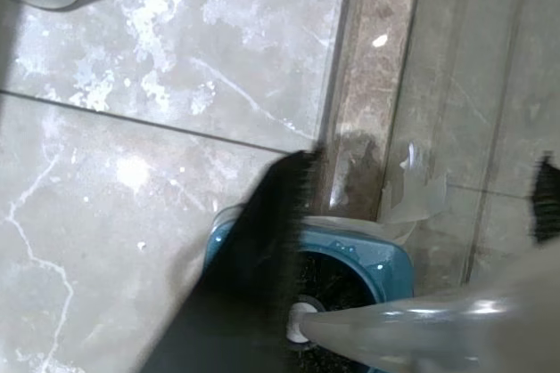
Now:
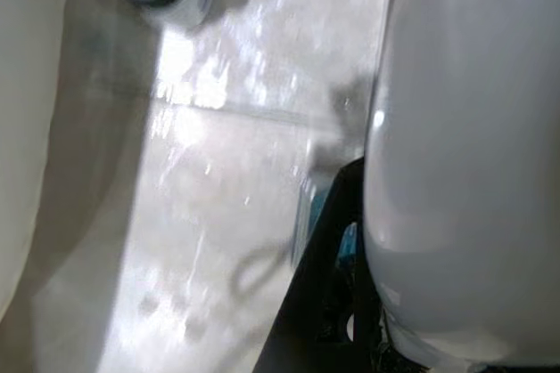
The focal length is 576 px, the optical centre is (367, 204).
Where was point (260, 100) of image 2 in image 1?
[164, 105]
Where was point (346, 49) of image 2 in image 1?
[285, 47]
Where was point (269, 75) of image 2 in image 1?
[177, 73]
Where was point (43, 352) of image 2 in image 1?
out of view
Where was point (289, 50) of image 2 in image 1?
[207, 42]
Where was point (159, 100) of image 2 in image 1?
[15, 95]
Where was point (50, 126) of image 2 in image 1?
out of view
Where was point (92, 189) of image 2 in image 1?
out of view
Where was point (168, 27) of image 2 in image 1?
out of view
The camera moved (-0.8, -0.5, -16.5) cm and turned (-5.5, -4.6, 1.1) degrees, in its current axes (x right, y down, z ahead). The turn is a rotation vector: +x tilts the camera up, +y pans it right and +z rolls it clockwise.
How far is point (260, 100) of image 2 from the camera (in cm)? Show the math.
In image 1: (164, 105)
Lens distortion: small
With the camera's turn undone = (164, 105) rotated by (5.5, 4.6, -1.1) degrees = (209, 54)
Parallax in x = 209 - 260 = -51 px
Pixels from centre = 209 - 367 = -158 px
Depth = (focal length * move right - pixels from centre * move ahead) / parallax = (576 * (-0.8) - (-158) * (-16.5)) / (-51) = (-460.8 - 2607) / (-51) = -3067.8 / (-51) = 60.2 cm
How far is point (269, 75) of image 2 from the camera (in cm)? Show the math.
In image 1: (177, 73)
Lens distortion: small
With the camera's turn undone = (177, 73) rotated by (5.5, 4.6, -1.1) degrees = (220, 20)
Parallax in y = 20 - 75 = -55 px
Pixels from centre = 20 - 204 = -184 px
Depth = (focal length * move down - pixels from centre * move ahead) / parallax = (576 * (-0.5) - (-184) * (-16.5)) / (-55) = (-288 - 3036) / (-55) = -3324 / (-55) = 60.4 cm
